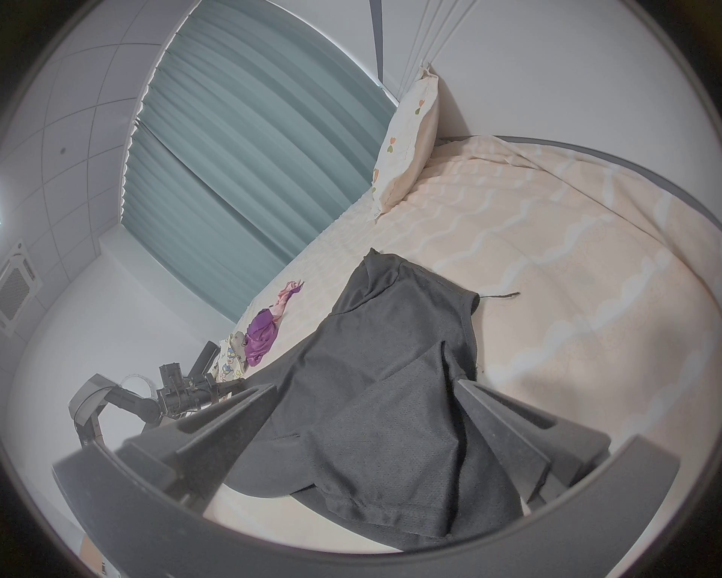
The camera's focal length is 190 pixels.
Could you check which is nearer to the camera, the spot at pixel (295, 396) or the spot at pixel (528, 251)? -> The spot at pixel (528, 251) is in front.
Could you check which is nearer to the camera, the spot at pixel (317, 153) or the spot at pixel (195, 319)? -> The spot at pixel (317, 153) is in front.
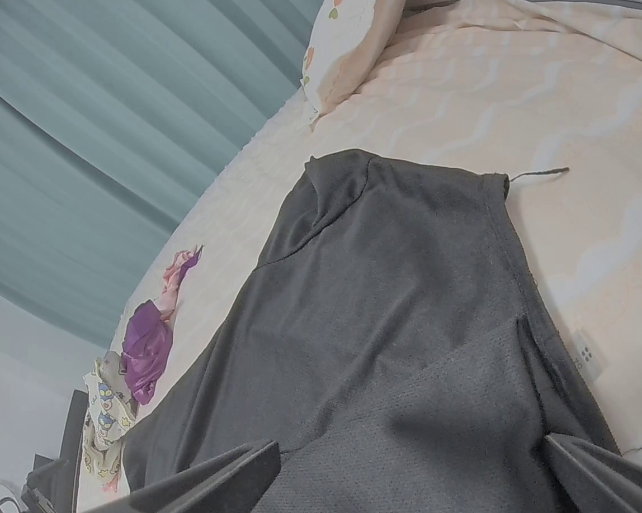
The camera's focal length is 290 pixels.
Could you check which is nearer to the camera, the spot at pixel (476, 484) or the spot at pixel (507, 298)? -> The spot at pixel (476, 484) is in front.
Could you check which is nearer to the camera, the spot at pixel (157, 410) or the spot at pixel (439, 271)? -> The spot at pixel (439, 271) is in front.
